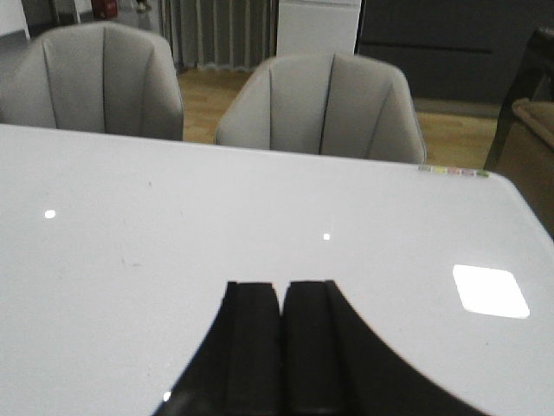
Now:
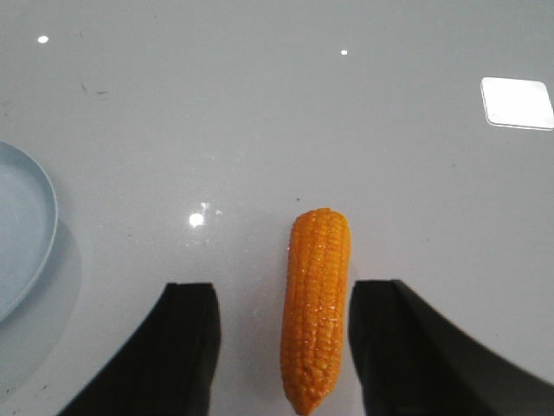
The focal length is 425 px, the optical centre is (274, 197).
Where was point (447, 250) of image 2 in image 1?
hidden
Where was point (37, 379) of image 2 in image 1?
out of view
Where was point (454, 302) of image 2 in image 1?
out of view
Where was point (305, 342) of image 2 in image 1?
out of view
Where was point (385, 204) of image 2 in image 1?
hidden
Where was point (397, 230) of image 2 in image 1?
hidden
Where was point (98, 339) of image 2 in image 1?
out of view
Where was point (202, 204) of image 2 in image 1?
hidden
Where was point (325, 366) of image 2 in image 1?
out of view
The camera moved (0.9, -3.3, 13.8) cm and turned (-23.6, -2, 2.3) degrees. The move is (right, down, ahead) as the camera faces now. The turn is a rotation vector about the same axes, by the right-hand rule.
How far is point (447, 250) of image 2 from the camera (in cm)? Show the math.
Same point in image 1: hidden, so can't triangulate
Estimated depth ~ 33.8 cm
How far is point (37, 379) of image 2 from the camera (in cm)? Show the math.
Same point in image 1: out of view, so can't triangulate
Estimated depth ~ 28.4 cm
